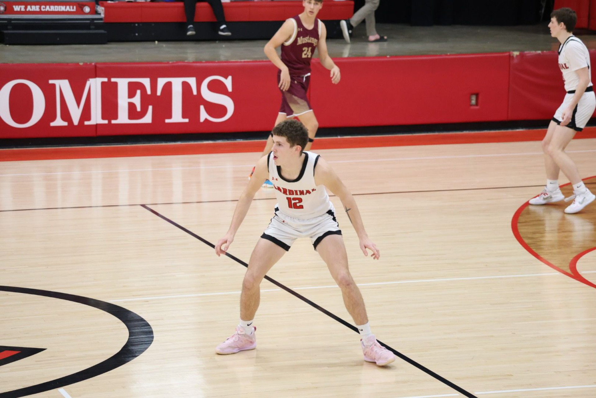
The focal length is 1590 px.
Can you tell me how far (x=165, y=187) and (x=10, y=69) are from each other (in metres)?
4.02

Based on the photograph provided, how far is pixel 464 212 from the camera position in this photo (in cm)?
1672

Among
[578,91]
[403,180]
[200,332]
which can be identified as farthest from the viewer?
[403,180]

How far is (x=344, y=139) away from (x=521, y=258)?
10.4 m

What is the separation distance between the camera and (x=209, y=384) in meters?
9.12

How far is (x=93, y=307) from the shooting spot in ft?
37.8

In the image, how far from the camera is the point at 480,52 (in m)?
26.1

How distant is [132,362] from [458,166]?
11.6 meters

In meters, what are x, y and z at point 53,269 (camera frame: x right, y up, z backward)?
(-2.01, -0.58, -13.10)

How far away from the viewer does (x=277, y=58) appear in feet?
57.3

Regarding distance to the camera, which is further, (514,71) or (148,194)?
(514,71)

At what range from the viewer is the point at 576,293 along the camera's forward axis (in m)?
12.1

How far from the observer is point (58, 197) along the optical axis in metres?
17.7

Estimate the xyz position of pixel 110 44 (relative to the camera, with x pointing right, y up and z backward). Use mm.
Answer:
(-3375, 2768, -28609)

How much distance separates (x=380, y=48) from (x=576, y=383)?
764 inches

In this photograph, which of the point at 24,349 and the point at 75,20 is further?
the point at 75,20

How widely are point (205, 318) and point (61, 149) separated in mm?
11672

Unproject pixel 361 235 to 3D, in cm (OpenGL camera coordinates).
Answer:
(38, -22, -944)

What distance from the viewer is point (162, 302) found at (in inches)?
461

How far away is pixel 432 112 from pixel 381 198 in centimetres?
705

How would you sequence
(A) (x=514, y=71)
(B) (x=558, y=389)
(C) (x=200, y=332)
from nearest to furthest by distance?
(B) (x=558, y=389)
(C) (x=200, y=332)
(A) (x=514, y=71)

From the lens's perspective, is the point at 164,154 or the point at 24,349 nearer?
the point at 24,349

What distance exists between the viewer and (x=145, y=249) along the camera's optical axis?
14266mm
